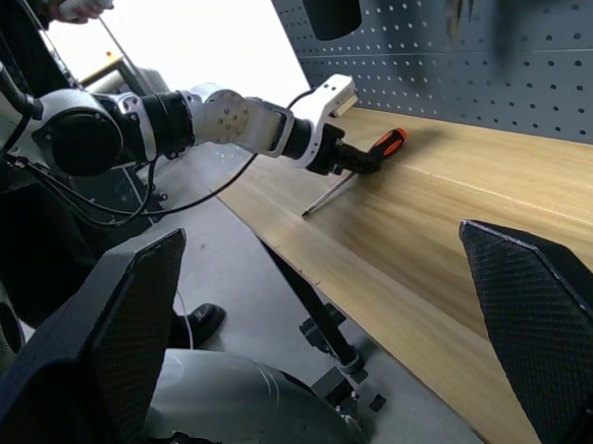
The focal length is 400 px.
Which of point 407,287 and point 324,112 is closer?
point 407,287

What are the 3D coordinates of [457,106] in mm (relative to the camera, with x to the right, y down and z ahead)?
(208, -149, 513)

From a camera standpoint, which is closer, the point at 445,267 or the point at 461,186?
the point at 445,267

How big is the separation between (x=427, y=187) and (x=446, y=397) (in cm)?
24.6

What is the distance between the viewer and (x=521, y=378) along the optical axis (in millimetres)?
80

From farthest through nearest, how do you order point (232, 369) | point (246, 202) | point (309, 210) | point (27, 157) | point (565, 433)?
point (246, 202) → point (309, 210) → point (232, 369) → point (27, 157) → point (565, 433)

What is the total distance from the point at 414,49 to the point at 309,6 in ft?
0.47

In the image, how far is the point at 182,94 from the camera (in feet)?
1.27

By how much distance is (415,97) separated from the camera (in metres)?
0.57

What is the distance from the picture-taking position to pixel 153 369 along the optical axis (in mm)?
78

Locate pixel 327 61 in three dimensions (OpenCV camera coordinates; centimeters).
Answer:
(5.6, -28.4, 70.1)

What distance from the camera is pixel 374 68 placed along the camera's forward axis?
23.66 inches

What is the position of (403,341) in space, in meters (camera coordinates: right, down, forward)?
(0.088, 0.098, 0.330)

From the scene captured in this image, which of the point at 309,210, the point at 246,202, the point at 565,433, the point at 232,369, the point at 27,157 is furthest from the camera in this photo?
the point at 246,202

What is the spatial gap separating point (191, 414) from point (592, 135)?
468mm

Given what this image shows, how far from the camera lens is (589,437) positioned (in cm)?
6.5

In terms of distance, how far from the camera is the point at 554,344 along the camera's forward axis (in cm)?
7.0

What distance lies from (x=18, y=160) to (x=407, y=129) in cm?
47.6

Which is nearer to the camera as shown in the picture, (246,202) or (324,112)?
(324,112)

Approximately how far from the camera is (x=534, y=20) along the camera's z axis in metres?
0.36

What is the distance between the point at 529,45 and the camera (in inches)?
15.02

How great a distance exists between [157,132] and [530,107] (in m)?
0.39

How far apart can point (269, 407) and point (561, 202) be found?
350 millimetres
